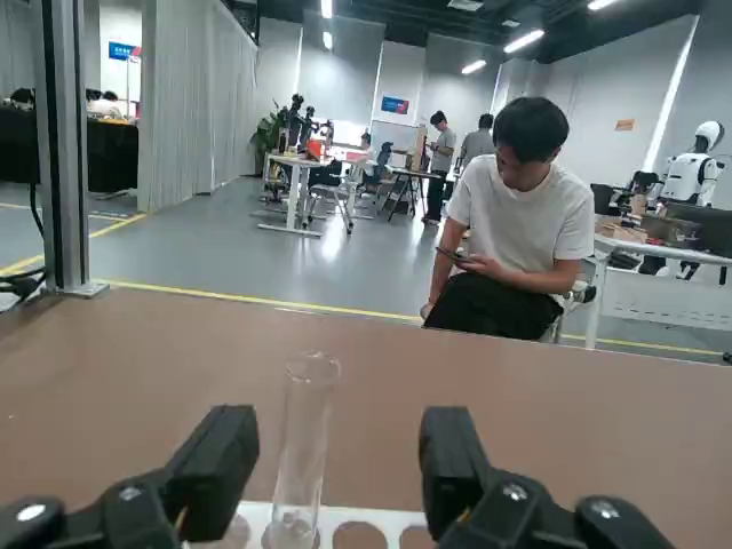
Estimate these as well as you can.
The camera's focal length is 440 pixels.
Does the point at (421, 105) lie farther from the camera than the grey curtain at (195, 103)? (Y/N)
Y

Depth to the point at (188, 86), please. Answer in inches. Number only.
188.3

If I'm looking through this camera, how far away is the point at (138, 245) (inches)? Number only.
131.3

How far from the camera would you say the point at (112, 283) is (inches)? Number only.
102.1

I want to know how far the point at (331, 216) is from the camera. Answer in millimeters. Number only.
5559

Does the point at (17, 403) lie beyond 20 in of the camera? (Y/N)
N

